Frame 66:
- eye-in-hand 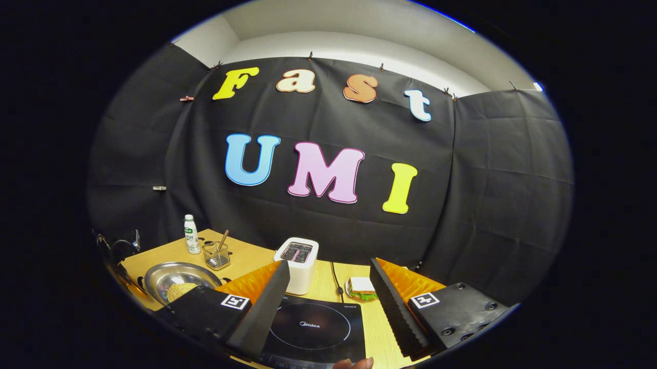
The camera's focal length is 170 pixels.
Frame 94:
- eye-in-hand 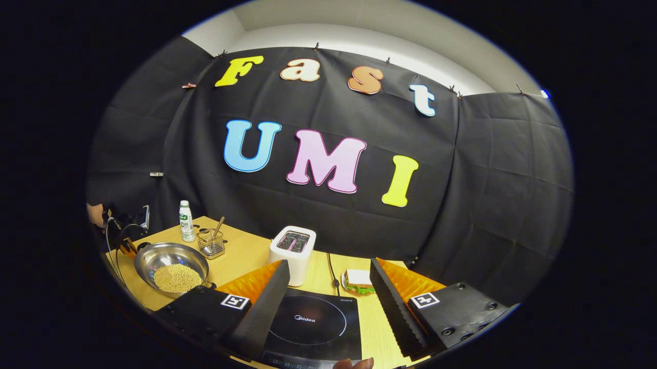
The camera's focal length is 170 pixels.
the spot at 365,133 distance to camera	0.862 metres
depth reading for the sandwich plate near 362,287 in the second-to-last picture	0.459 metres
